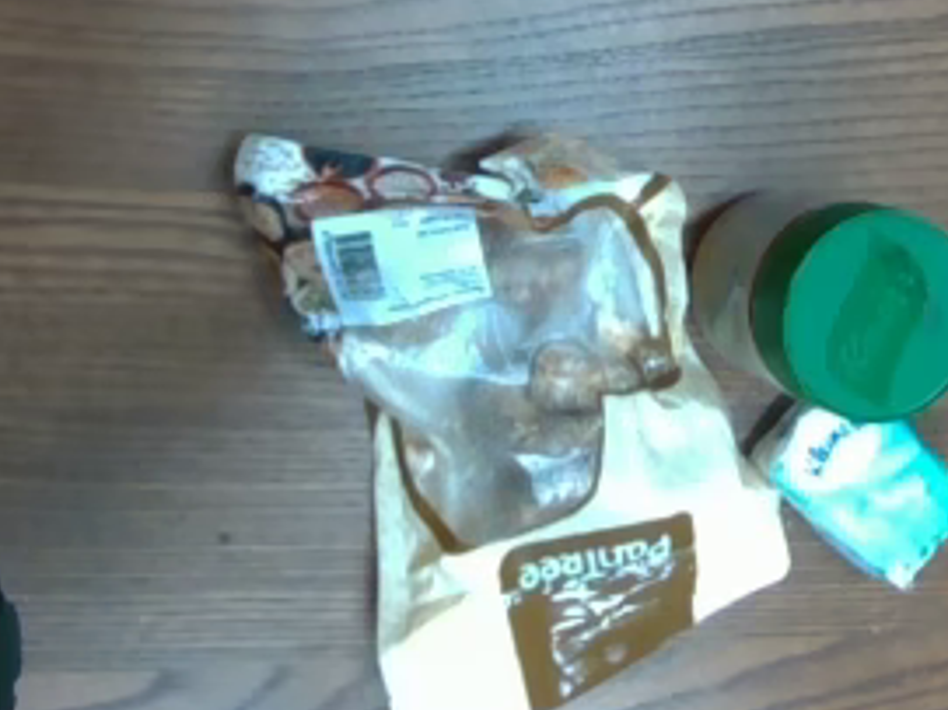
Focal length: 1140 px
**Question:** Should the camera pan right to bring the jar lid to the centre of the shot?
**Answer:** yes

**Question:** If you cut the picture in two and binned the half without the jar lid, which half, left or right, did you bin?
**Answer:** left

